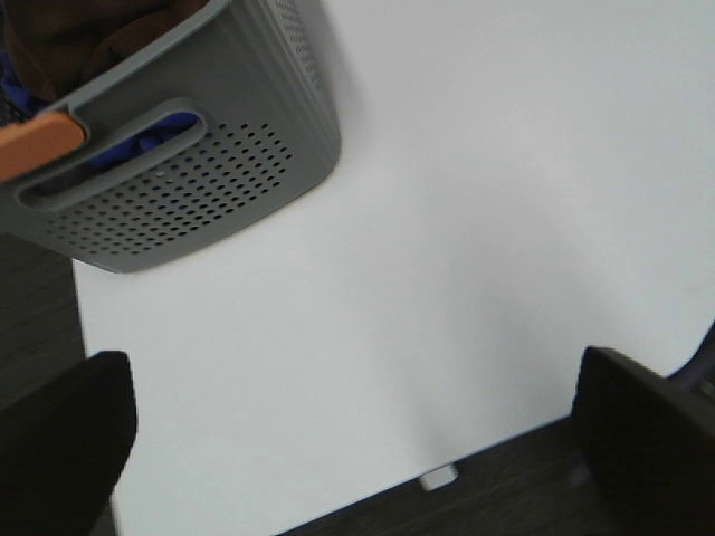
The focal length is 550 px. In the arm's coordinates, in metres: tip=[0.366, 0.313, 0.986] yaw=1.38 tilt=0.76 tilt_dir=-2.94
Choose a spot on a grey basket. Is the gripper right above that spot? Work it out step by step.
Grey basket: pixel (202, 190)
Spot straight below the gripper: (481, 418)
Gap right in the picture ≈ -0.171 m
Gap up in the picture ≈ 0.146 m
Picture right, in the arm's axes = (cos(yaw), sin(yaw)) = (cos(1.38), sin(1.38)) = (0.190, 0.982)
Picture up, in the arm's axes = (-sin(yaw), cos(yaw)) = (-0.982, 0.190)
Move = gap right * picture right + gap up * picture up = -0.171 * (0.190, 0.982) + 0.146 * (-0.982, 0.190) = (-0.176, -0.140) m
Goal = tip + move = (0.366, 0.313) + (-0.176, -0.140) = (0.190, 0.173) m
Distance to move = sqrt((-0.176)^2 + (-0.140)^2) = 0.225 m
Lined up (within 0.02 m)? 0.225 >= 0.02, so no
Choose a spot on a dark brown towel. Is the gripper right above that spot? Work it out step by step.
Dark brown towel: pixel (67, 38)
Spot straight below the gripper: (481, 418)
Gap right in the picture ≈ -0.276 m
Gap up in the picture ≈ 0.267 m
Picture right, in the arm's axes = (cos(yaw), sin(yaw)) = (cos(1.38), sin(1.38)) = (0.190, 0.982)
Picture up, in the arm's axes = (-sin(yaw), cos(yaw)) = (-0.982, 0.190)
Move = gap right * picture right + gap up * picture up = -0.276 * (0.190, 0.982) + 0.267 * (-0.982, 0.190) = (-0.315, -0.220) m
Goal = tip + move = (0.366, 0.313) + (-0.315, -0.220) = (0.051, 0.093) m
Distance to move = sqrt((-0.315)^2 + (-0.220)^2) = 0.384 m
Lined up (within 0.02 m)? 0.384 >= 0.02, so no
